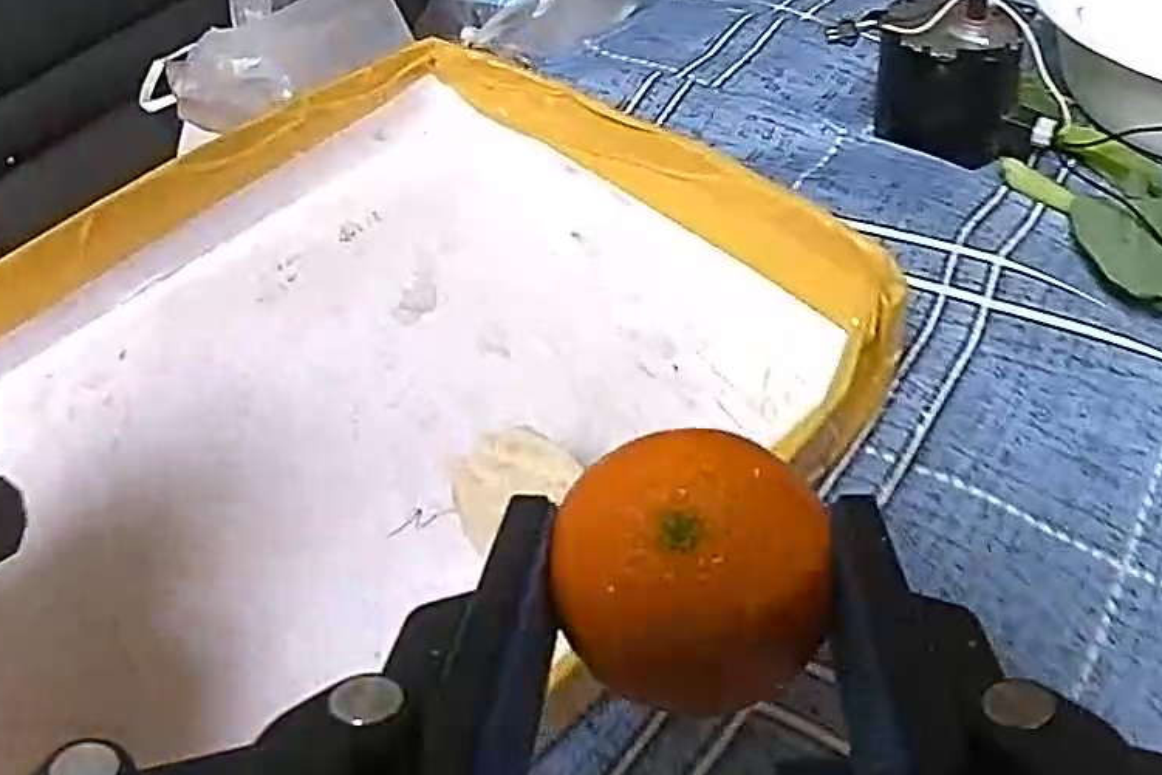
Let me know whether the orange at pixel column 692, row 553 exceeds 10 mm in width. Reply YES or NO. YES.
Quick one: depth of the orange at pixel column 692, row 553? 95 mm.
